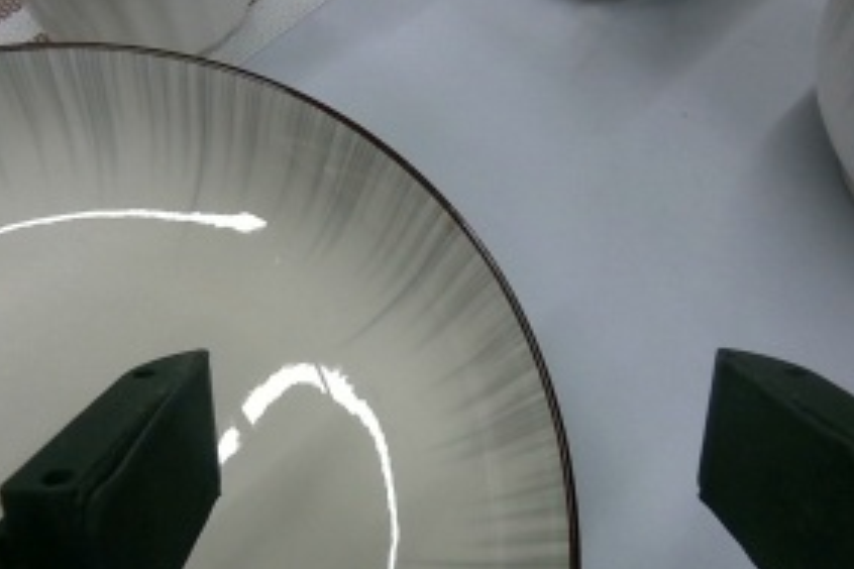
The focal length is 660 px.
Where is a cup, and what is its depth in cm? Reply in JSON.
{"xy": [162, 13], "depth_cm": 16.1}
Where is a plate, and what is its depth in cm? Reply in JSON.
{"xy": [62, 210], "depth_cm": 14.2}
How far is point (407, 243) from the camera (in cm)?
12.6
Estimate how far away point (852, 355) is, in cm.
15.6
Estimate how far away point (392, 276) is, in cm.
13.0
